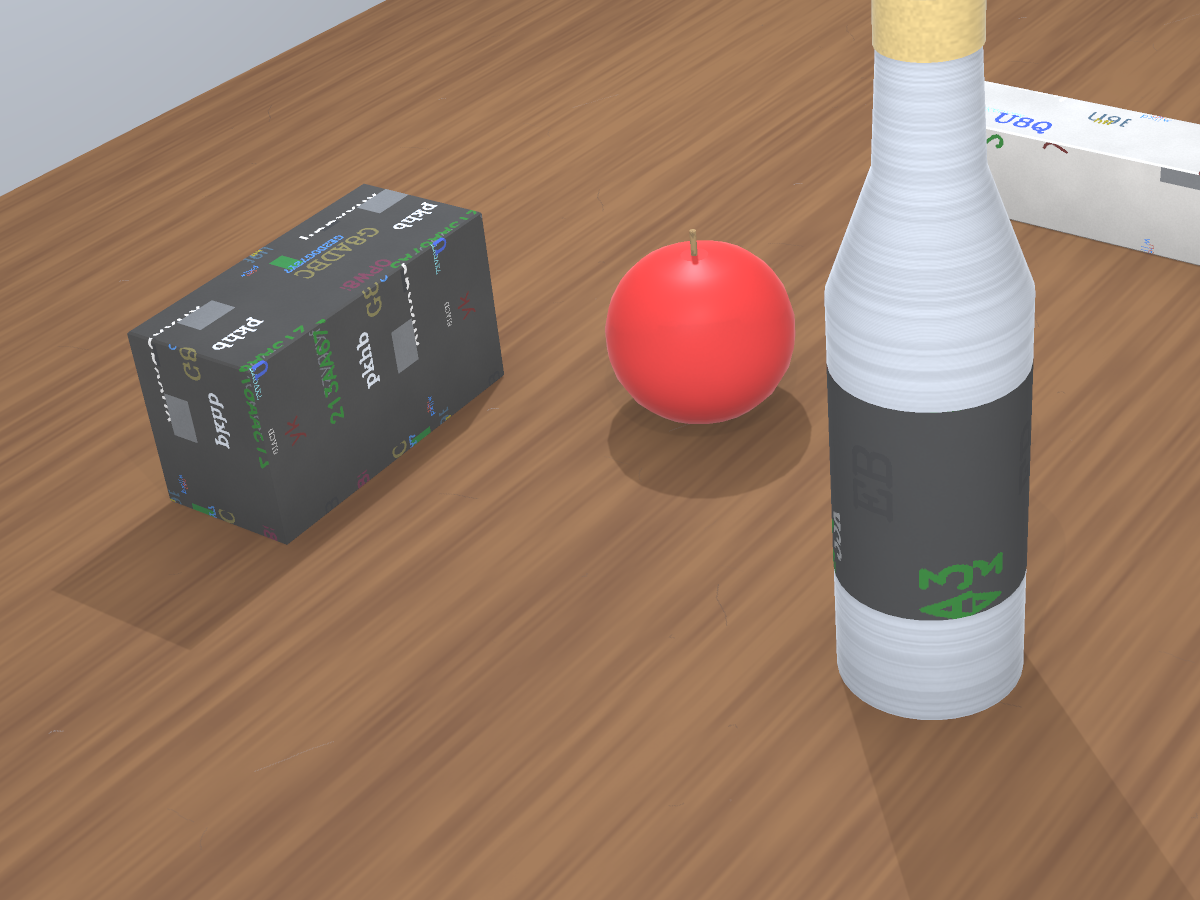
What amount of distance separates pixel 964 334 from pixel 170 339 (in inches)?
12.07

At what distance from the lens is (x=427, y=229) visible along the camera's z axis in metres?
0.770

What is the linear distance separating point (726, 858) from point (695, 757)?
0.147ft

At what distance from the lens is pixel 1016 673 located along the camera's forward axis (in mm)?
630

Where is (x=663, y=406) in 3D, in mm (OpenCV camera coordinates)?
(24, -17, 752)

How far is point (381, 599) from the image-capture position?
0.701 meters

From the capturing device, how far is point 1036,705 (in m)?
0.624

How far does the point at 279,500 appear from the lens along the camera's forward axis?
2.372ft

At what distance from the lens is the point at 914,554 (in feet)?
1.929

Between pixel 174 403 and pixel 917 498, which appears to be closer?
pixel 917 498

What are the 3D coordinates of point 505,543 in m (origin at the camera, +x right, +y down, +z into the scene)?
(-0.034, 0.034, 0.722)

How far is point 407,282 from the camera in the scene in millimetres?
752

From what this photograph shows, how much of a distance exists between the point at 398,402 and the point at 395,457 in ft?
0.074

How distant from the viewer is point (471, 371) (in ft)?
2.626

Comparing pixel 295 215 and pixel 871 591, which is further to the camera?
pixel 295 215

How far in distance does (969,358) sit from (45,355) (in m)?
0.473

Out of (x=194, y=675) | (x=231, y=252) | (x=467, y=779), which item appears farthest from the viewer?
(x=231, y=252)
